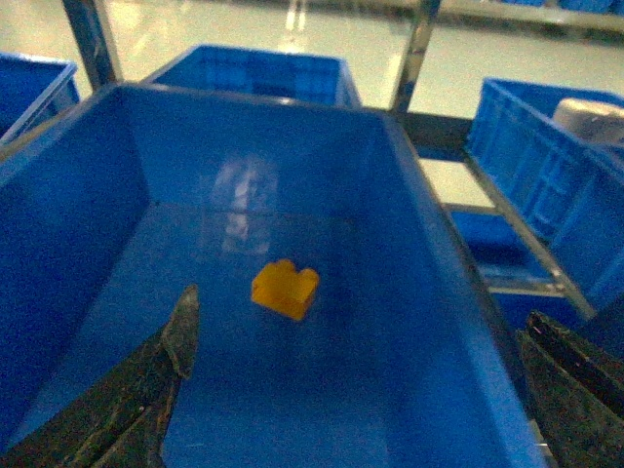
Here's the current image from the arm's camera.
Estimate the orange-yellow block's real width, not how big it looks in the image. [centimetres] -> Maybe 6.7 centimetres.
Distance of the blue bin seen at (x=157, y=190) from the lens in centimetres? -> 56.3 centimetres or so.
